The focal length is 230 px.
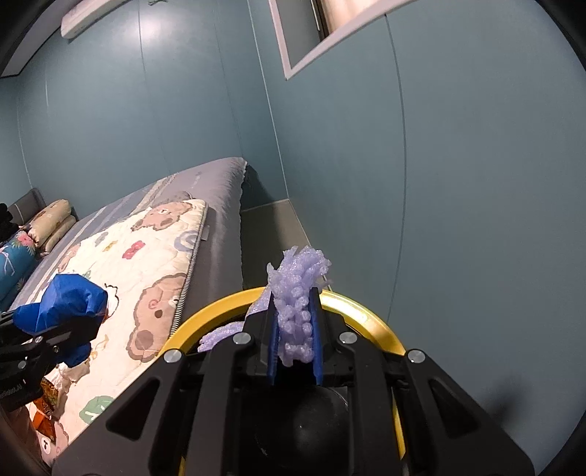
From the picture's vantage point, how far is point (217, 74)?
1228mm

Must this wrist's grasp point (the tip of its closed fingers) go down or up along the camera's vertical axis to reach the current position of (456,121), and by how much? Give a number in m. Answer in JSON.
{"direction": "up", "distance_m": 0.139}

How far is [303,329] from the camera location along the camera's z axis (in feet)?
0.350

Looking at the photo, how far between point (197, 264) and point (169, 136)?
1.440m

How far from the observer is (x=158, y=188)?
1.242 m

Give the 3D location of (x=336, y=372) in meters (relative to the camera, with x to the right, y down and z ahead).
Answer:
(0.014, 0.047, 0.067)

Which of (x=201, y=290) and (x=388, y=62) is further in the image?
(x=201, y=290)

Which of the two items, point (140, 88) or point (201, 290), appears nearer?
point (201, 290)

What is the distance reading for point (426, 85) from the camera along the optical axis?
155 mm

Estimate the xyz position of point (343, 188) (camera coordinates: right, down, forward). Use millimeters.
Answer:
(112, -115, 506)

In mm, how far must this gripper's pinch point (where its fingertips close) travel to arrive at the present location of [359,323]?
123

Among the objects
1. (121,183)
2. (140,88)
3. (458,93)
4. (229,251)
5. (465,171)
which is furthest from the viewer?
(121,183)

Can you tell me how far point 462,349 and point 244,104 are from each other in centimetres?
171.8

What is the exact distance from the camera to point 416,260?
0.275 meters

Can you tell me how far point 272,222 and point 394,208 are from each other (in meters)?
1.317

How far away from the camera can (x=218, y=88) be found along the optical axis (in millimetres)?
1288

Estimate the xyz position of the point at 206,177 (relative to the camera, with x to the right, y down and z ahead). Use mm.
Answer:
(-472, -319, 1106)

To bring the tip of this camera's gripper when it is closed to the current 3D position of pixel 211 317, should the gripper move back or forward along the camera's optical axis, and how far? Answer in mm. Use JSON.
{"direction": "forward", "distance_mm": 124}

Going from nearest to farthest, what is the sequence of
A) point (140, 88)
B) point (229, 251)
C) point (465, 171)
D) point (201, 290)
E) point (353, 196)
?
1. point (465, 171)
2. point (201, 290)
3. point (353, 196)
4. point (229, 251)
5. point (140, 88)

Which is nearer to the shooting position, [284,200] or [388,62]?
[388,62]

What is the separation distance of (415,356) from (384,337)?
0.146 metres

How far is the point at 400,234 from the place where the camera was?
30.5cm

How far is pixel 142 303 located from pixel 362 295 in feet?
1.656

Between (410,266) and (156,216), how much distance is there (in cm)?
70.6

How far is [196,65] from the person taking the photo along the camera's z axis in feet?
3.769

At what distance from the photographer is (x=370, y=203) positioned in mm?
385

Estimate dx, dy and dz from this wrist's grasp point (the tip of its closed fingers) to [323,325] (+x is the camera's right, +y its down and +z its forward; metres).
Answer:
(0.011, 0.000, -0.041)
